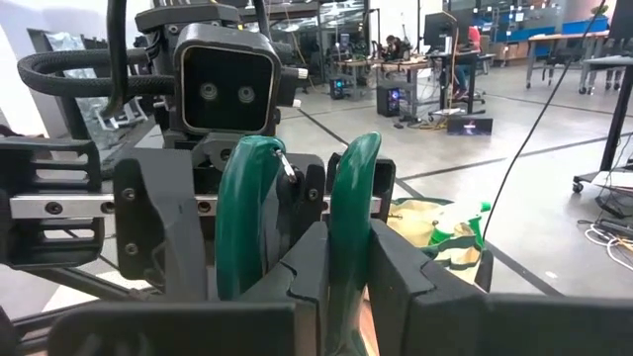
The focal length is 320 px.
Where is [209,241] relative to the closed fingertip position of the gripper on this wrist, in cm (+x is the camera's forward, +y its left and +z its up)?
(5.4, 6.4, -1.3)

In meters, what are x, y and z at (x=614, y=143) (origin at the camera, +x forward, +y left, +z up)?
(2.418, -2.300, 0.276)

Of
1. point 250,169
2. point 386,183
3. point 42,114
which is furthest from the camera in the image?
point 42,114

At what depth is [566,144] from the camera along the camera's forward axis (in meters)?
3.43

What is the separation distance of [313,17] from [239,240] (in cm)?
694.2

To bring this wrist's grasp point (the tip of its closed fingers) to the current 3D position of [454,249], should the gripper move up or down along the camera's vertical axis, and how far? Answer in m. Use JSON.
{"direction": "down", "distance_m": 0.079}

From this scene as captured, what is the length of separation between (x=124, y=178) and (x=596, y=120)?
547.2 cm

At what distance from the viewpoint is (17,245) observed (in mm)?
139

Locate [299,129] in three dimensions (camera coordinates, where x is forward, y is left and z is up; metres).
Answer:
(5.135, 0.231, 0.817)

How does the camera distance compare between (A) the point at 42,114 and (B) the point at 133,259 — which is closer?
(B) the point at 133,259

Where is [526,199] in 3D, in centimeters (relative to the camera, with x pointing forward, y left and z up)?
(248.9, -167.3, -15.1)

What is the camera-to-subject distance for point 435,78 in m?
5.16

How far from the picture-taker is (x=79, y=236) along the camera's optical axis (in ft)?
0.50

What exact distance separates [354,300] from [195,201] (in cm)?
6.6

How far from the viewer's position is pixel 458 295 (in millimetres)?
59

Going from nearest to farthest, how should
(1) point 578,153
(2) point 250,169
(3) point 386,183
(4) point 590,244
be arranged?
(2) point 250,169
(3) point 386,183
(4) point 590,244
(1) point 578,153

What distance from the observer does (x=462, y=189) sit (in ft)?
9.04

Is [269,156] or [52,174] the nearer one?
[269,156]

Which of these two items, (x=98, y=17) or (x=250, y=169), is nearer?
(x=250, y=169)

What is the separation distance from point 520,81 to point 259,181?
7705 millimetres

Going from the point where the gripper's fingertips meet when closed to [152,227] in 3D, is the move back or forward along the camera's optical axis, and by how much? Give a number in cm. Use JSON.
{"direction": "forward", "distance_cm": 2.6}

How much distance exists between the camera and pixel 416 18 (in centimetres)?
561.2

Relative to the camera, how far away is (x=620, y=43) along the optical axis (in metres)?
2.21

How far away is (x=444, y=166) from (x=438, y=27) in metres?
2.12

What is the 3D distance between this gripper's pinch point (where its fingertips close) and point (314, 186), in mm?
48

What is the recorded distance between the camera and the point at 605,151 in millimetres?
2475

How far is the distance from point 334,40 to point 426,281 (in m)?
6.89
